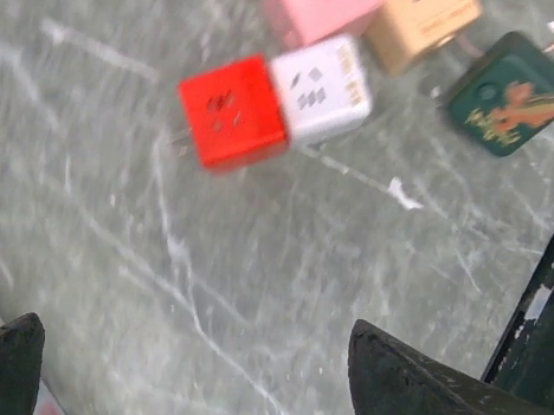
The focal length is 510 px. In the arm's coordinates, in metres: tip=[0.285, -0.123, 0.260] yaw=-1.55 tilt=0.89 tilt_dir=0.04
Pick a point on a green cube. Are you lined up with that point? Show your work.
Green cube: at (508, 98)
Spot straight below the gripper: (214, 292)
Gap right in the picture ≈ 0.193 m
Gap up in the picture ≈ 0.132 m
Picture right, in the arm's axes = (cos(yaw), sin(yaw)) = (cos(-1.55), sin(-1.55)) = (0.021, -1.000)
Picture up, in the arm's axes = (-sin(yaw), cos(yaw)) = (1.000, 0.021)
Move = gap right · picture right + gap up · picture up = 0.193 · (0.021, -1.000) + 0.132 · (1.000, 0.021) = (0.136, -0.190) m
Goal = tip + move = (0.285, -0.123) + (0.136, -0.190) = (0.421, -0.313) m
Distance to move = √(0.136² + (-0.190)²) = 0.234 m
Lined up (within 0.02 m)? 0.234 ≥ 0.02, so no
